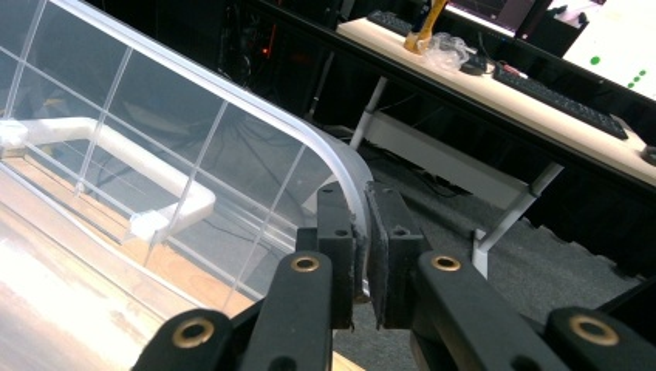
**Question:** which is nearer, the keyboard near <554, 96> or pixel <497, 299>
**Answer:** pixel <497, 299>

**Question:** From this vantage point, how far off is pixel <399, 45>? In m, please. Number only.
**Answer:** 1.004

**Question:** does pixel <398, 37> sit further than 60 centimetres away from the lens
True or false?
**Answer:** true

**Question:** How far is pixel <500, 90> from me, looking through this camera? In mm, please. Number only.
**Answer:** 978

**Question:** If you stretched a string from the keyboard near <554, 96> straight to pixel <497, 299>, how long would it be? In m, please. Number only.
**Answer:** 1.285

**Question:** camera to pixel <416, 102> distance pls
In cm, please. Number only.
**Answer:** 159.8

